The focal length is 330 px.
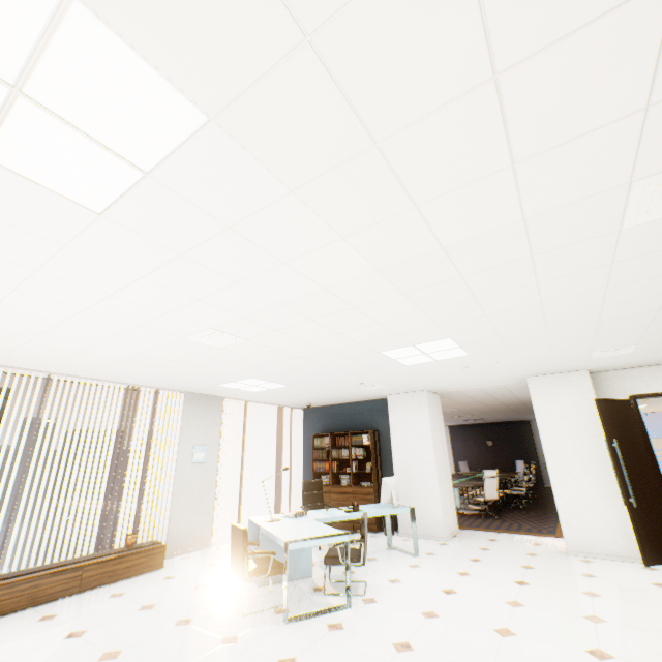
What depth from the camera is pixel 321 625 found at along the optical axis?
3.49 m

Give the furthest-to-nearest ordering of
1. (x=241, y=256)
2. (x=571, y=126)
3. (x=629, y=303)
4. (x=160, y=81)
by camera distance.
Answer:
(x=629, y=303)
(x=241, y=256)
(x=571, y=126)
(x=160, y=81)

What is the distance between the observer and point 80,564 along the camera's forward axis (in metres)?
4.60

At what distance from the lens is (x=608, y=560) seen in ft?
17.1

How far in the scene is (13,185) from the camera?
65.7 inches

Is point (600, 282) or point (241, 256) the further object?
point (600, 282)

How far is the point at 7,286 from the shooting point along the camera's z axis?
8.57 ft

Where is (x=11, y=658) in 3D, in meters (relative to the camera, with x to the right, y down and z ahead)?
(-2.95, 3.03, 3.06)

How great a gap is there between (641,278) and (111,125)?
3.83m

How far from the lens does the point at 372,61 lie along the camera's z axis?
3.89 ft

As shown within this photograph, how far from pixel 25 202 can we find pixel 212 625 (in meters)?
4.26

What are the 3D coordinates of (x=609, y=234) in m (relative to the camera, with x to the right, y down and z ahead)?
(1.85, -0.64, 2.19)

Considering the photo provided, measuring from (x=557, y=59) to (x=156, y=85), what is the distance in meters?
1.47

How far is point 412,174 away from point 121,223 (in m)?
1.69

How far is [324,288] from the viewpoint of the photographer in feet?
9.16

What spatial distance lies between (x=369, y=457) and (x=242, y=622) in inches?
201

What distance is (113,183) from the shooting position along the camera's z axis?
167cm

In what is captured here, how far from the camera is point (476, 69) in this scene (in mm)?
1220

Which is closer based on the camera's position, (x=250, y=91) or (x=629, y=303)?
(x=250, y=91)

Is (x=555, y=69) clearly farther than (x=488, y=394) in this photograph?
No

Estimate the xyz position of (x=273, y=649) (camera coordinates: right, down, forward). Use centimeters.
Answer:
(-54, 297, 309)

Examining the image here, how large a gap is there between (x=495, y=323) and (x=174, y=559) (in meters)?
6.64

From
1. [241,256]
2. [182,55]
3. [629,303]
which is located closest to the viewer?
[182,55]
